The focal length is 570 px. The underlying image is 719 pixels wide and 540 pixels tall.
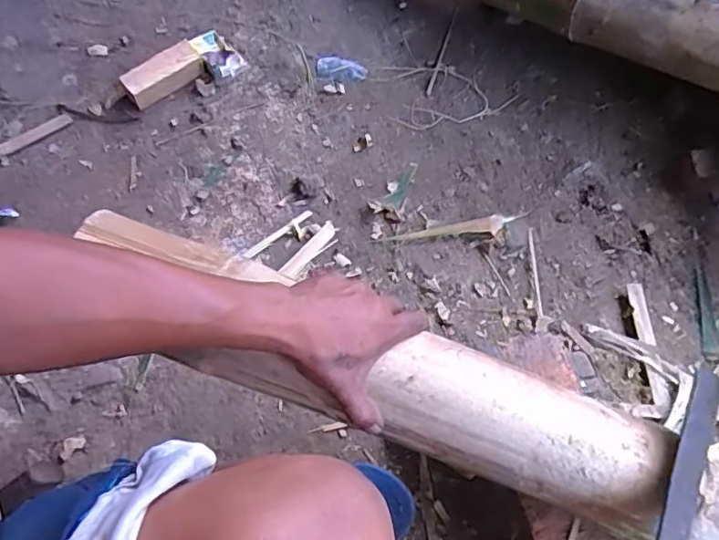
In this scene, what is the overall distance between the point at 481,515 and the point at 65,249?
1.747 ft

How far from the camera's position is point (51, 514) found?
0.949 feet

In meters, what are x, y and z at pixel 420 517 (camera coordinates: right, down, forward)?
(0.068, 0.279, 0.638)

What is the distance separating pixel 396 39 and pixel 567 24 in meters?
0.287

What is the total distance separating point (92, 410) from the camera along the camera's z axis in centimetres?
71.9

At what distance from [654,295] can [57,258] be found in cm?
75.5

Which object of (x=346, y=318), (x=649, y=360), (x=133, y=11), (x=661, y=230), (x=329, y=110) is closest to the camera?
(x=346, y=318)

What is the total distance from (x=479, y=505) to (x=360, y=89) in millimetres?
665

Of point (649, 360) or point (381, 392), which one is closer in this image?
point (381, 392)

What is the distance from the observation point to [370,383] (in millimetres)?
468

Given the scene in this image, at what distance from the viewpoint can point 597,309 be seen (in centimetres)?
77.4

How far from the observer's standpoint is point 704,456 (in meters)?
0.472

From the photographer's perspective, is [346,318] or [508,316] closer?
[346,318]

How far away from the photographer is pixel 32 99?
3.000ft

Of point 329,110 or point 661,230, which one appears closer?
point 661,230

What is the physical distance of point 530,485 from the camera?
0.481 m

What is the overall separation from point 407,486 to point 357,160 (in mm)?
489

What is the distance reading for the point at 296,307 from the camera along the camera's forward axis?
1.382 ft

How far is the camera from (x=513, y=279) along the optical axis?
0.805 meters

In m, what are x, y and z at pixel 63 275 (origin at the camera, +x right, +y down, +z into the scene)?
(-0.160, 0.003, 0.305)

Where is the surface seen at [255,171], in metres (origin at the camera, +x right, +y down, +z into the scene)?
(-0.160, -0.153, 0.877)

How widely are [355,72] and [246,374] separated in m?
0.650

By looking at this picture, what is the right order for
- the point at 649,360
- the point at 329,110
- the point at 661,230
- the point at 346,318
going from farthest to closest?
the point at 329,110
the point at 661,230
the point at 649,360
the point at 346,318
